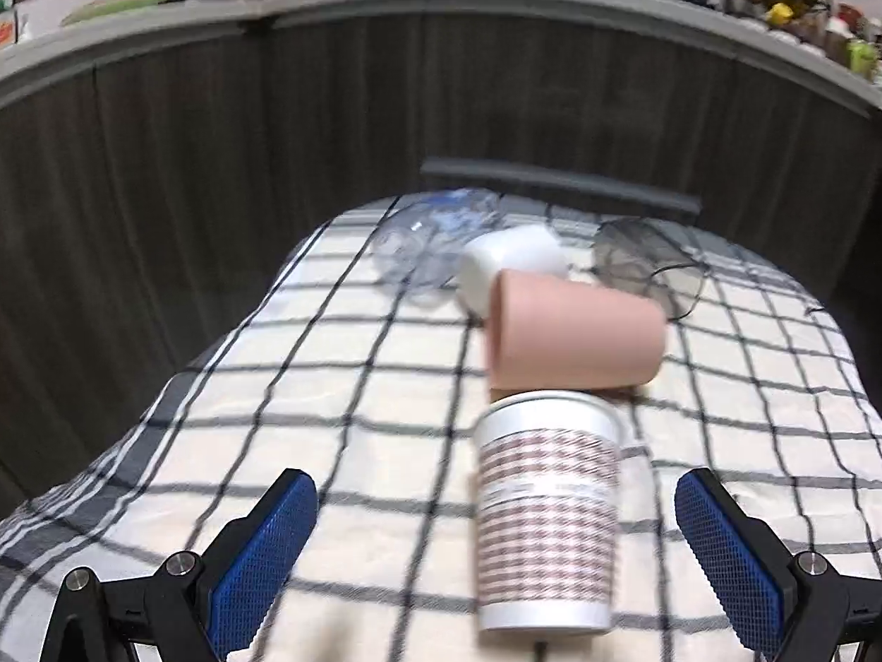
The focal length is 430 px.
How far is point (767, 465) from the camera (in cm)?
23.9
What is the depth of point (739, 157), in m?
0.72
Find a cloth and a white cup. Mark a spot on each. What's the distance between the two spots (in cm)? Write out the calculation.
Cloth: pixel (350, 381), depth ~ 27.1 cm
White cup: pixel (530, 246), depth ~ 30.6 cm
Gap in the image plane ~ 15.2 cm
Depth gap = 30.6 - 27.1 = 3.5 cm
Distance = sqrt(gap in the image plane**2 + depth gap**2) = sqrt(15.2**2 + 3.5**2) = 15.6 cm
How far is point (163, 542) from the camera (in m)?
0.16
